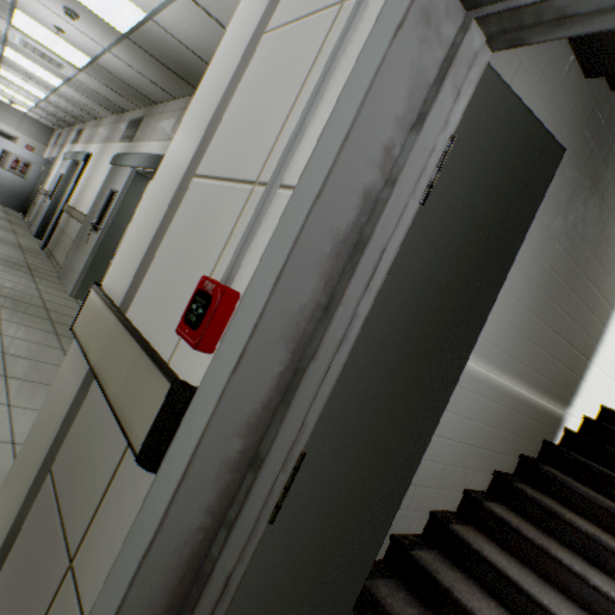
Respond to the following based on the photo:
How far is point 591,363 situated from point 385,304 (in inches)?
142

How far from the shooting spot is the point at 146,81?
6805 millimetres

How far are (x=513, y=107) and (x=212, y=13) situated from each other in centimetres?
377

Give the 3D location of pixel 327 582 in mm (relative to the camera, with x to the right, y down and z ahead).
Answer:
(54, 692, 1117)

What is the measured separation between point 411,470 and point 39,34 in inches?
335

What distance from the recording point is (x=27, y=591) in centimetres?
126

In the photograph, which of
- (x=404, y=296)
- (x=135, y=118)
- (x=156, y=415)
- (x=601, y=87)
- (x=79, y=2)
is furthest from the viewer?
(x=135, y=118)

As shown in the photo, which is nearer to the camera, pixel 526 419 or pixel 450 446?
pixel 450 446

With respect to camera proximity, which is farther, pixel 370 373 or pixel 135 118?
pixel 135 118

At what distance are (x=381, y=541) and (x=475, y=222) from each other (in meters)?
0.87

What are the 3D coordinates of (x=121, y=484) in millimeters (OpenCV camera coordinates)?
(-419, 406, 1076)

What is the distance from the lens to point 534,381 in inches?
126

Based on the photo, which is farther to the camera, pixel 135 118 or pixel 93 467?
pixel 135 118

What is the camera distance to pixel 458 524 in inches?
110

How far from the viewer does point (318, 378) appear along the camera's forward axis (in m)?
0.92

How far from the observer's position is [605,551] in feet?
8.35

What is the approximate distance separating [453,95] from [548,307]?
102 inches

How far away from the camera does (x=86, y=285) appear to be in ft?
23.5

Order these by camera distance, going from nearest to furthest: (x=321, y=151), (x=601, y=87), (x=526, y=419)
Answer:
(x=321, y=151) → (x=601, y=87) → (x=526, y=419)

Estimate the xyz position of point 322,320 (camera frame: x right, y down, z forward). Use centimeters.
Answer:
(4, 3, 91)

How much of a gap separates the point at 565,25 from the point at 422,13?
27 cm

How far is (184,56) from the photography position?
5.21 meters

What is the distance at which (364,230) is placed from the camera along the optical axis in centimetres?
91
